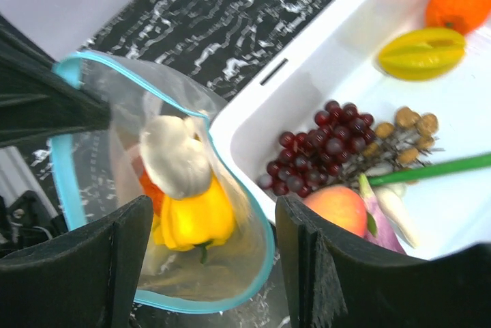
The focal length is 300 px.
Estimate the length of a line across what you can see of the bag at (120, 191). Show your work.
True size: about 13.2 cm
Endpoints: (64, 212), (217, 157)
Apparent size = sqrt((217 - 64)^2 + (212 - 157)^2) = 163 px
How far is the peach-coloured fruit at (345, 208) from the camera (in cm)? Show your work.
True size: about 6.1 cm
Endpoints: (314, 192), (366, 219)
Apparent size = sqrt((366 - 314)^2 + (219 - 192)^2) = 59 px
Distance = focal length * true size / apparent size = 300 * 6.1 / 59 = 31.0 cm
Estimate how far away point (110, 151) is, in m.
0.203
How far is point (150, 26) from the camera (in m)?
0.526
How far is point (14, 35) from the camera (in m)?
0.145
